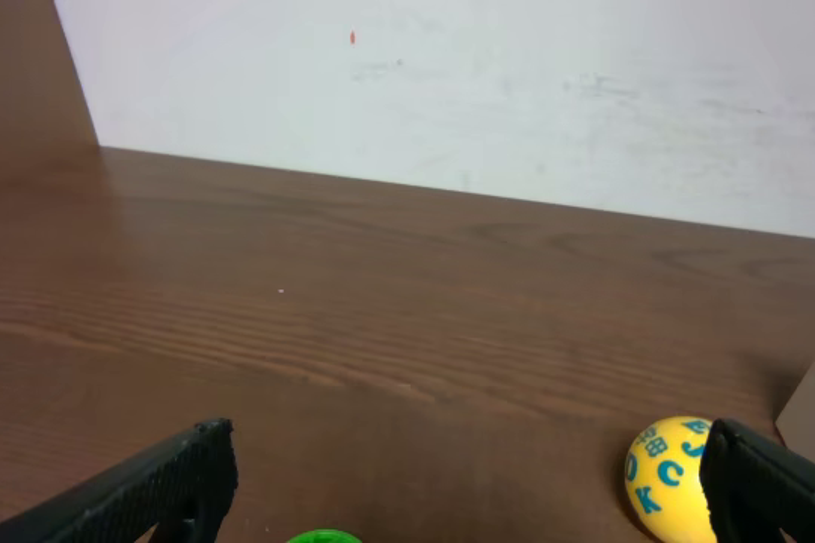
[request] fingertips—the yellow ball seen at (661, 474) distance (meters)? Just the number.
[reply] 0.177
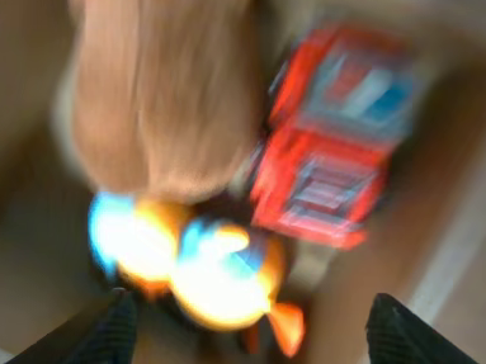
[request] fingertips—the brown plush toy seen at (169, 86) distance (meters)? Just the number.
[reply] 0.101
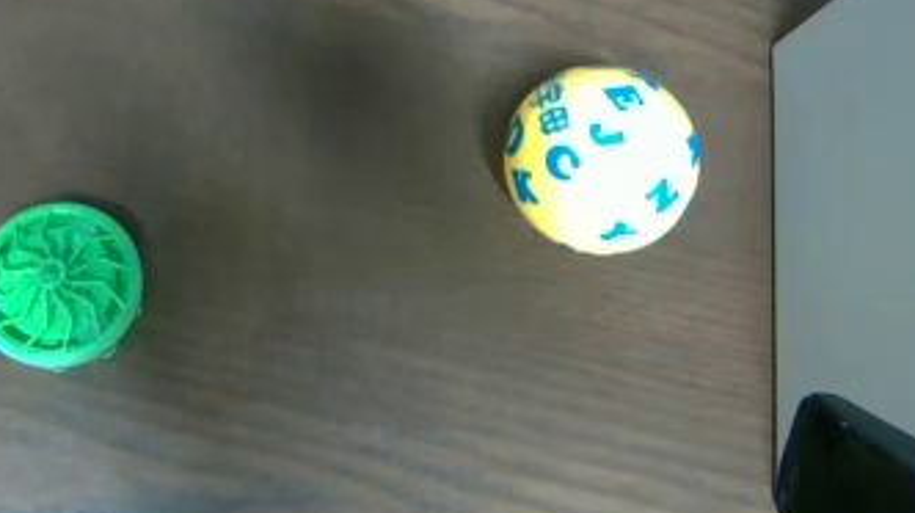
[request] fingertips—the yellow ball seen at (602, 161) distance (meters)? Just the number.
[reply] 0.207
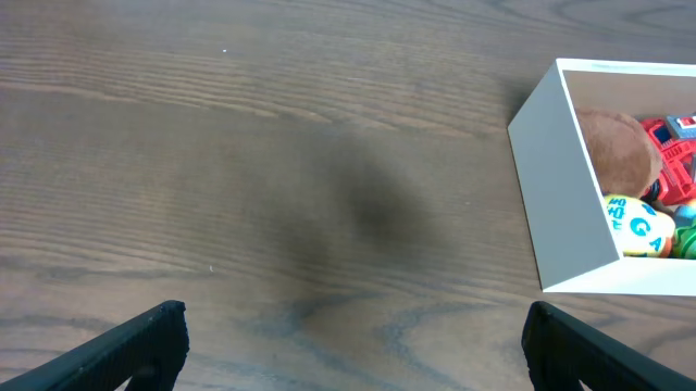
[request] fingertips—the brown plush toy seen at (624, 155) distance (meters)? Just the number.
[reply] 0.309
